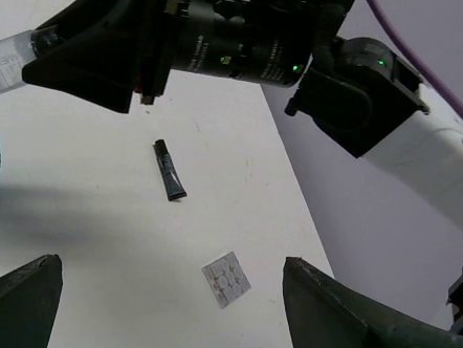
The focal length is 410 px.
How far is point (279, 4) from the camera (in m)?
0.274
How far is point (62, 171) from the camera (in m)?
0.512
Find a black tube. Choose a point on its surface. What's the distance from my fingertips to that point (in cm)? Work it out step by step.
Where the fingertips would meet: pixel (170, 265), depth ≈ 14.9 cm
Black tube: pixel (169, 170), depth ≈ 62.3 cm
Ahead = object depth − fingertip depth = 62.3 − 14.9 = 47.4 cm
Right of the fingertips ≈ -1.8 cm
Down from the fingertips ≈ -9.0 cm
Distance = √(ahead² + right² + down²) = √(47.4² + (-1.8)² + (-9.0)²) = 48.3 cm
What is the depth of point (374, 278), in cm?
84.1
